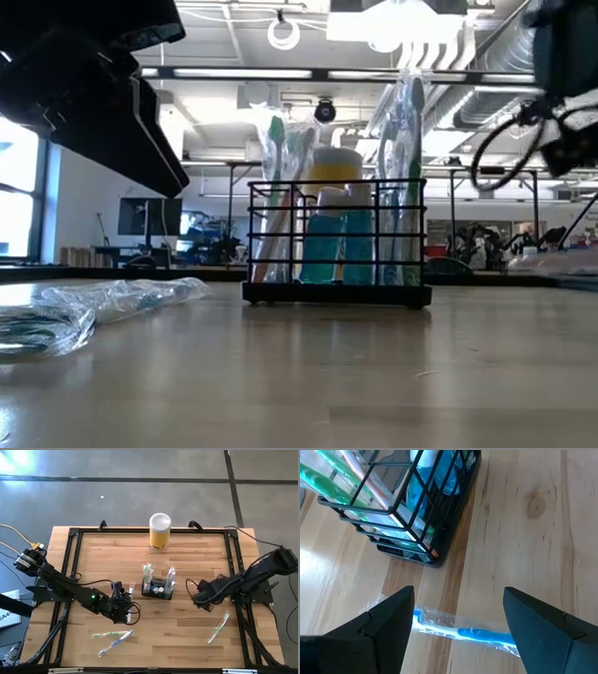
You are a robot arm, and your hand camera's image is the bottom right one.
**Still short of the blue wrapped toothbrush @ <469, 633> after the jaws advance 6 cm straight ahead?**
No.

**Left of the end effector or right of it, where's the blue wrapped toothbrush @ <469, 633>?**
Right.

